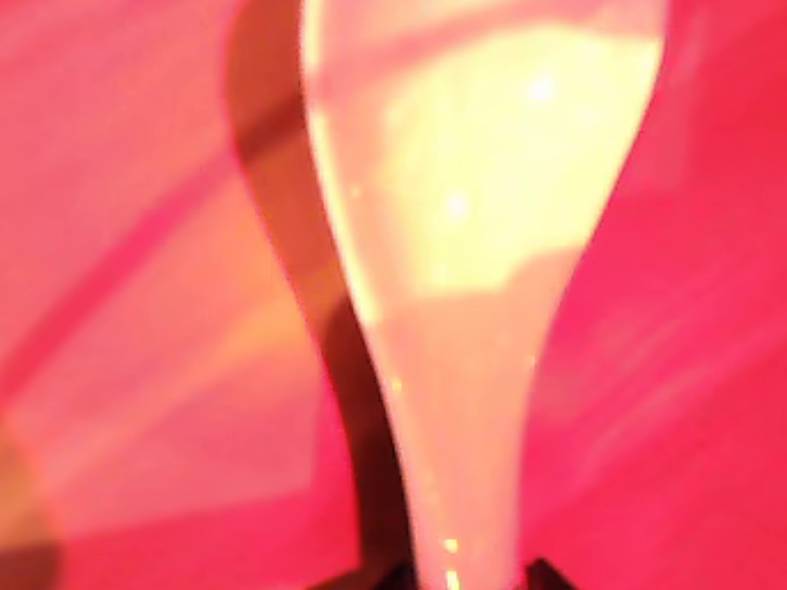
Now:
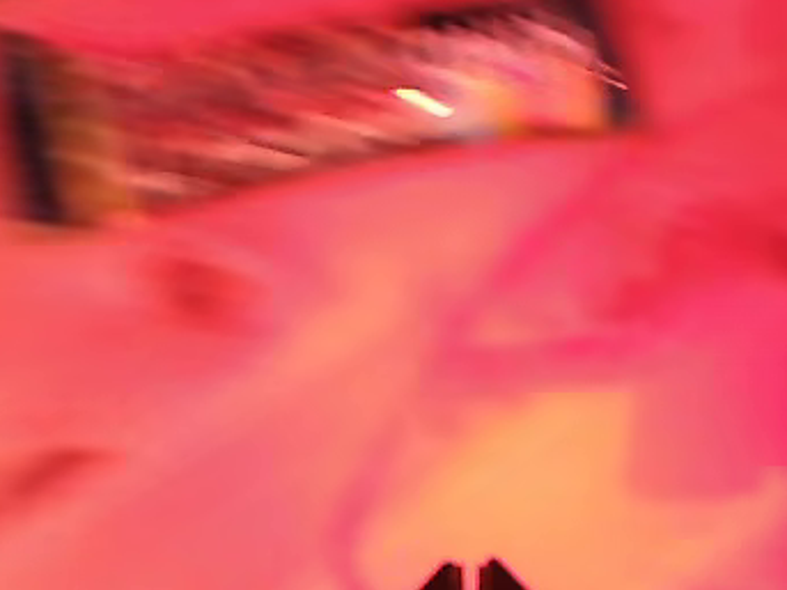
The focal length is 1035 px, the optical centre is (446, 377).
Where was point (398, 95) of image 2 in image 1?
out of view
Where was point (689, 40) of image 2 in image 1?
out of view
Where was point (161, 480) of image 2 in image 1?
out of view
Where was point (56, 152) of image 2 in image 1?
out of view
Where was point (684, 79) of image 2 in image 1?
out of view
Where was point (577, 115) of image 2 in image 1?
out of view
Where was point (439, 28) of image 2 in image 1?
out of view
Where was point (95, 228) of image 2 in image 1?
out of view
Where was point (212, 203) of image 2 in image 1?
out of view
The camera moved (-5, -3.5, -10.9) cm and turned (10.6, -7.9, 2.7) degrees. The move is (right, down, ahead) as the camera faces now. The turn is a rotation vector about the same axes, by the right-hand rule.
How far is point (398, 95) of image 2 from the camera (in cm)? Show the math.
In image 1: out of view, so can't triangulate
Depth by eye ≈ 25.1 cm
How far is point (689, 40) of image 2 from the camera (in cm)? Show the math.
In image 1: out of view, so can't triangulate
Depth by eye ≈ 28.5 cm
